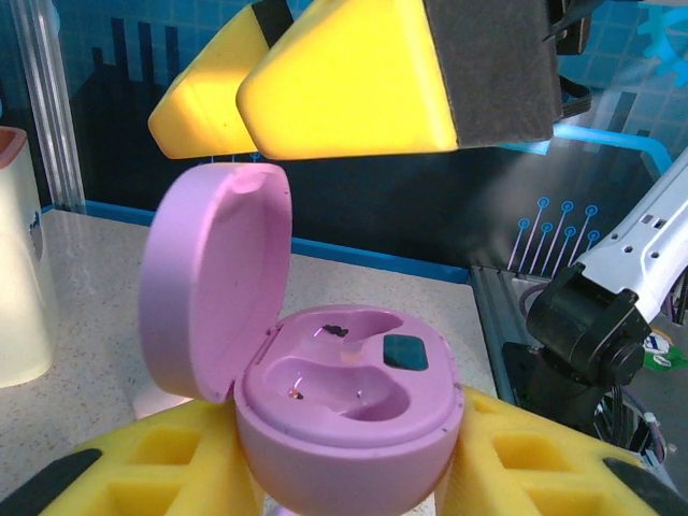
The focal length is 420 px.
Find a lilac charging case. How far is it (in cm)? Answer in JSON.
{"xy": [347, 392], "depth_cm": 7.0}
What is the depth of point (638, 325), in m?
0.333
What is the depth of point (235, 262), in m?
0.081
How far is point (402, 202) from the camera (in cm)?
68.2
